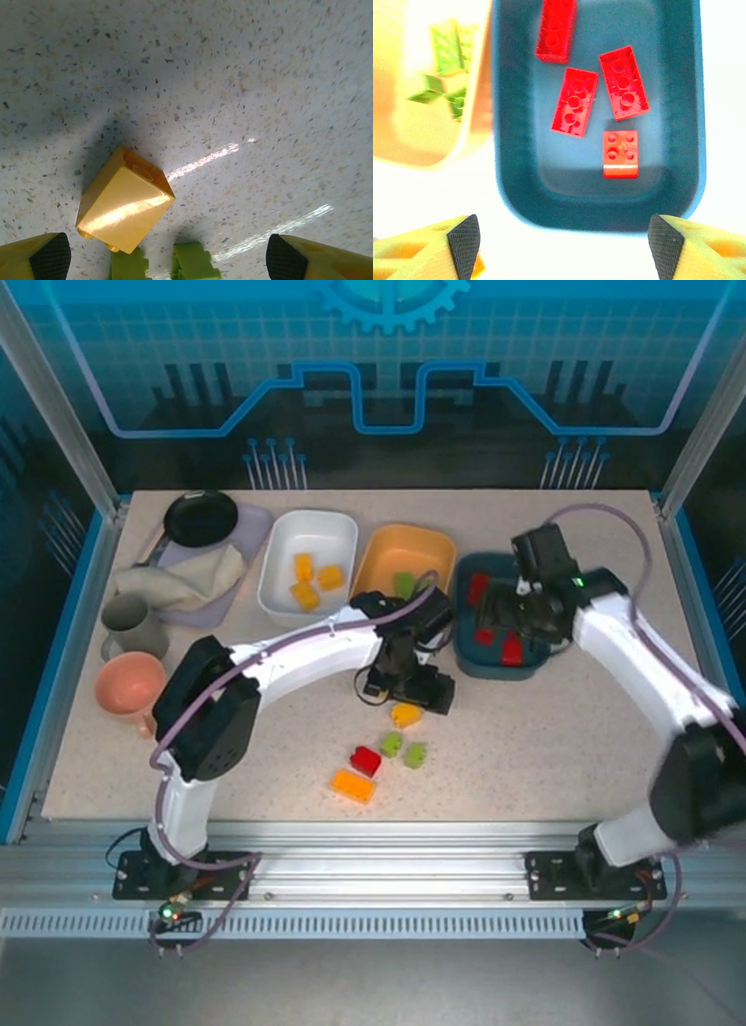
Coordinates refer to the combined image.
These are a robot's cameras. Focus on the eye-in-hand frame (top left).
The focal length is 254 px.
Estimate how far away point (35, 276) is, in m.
0.071
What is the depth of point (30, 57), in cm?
11.7
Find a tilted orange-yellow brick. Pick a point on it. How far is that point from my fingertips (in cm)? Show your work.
Where the fingertips would meet: pixel (168, 247), depth ≈ 9.3 cm
Tilted orange-yellow brick: pixel (124, 208), depth ≈ 11.7 cm
Ahead = object depth − fingertip depth = 11.7 − 9.3 = 2.4 cm
Right of the fingertips ≈ -2.0 cm
Down from the fingertips ≈ -0.9 cm
Straight-line distance = √(ahead² + right² + down²) = √(2.4² + (-2.0)² + (-0.9)²) = 3.3 cm
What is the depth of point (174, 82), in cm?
13.4
